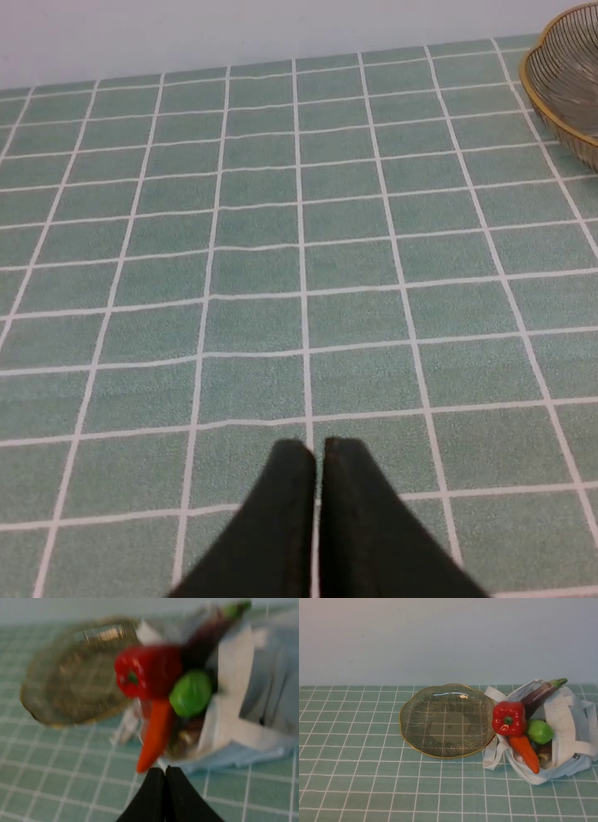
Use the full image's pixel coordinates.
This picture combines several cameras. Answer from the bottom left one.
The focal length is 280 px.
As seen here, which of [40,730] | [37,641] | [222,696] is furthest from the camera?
[37,641]

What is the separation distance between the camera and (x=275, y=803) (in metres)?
0.329

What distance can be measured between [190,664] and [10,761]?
0.316 m

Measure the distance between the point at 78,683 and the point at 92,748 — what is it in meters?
0.133

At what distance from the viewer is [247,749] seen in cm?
33.0

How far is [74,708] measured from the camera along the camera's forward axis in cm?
46.1

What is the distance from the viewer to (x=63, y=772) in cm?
41.3

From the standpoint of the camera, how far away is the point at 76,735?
0.440 metres

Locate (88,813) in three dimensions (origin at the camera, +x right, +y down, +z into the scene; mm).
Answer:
(-82, 139, 377)

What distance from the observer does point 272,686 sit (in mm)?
382

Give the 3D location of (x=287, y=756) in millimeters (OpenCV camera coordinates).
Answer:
(170, 57, 348)

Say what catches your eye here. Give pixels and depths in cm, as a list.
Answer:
- bag (276, 688): 37.9 cm
- carrot (155, 735): 34.1 cm

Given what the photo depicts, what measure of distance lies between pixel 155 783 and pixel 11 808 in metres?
0.383

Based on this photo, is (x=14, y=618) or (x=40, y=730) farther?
(x=14, y=618)

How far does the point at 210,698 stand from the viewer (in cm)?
35.0

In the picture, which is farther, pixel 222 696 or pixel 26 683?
pixel 26 683

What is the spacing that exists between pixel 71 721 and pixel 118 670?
12.4 centimetres

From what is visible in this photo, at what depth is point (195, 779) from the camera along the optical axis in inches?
14.44
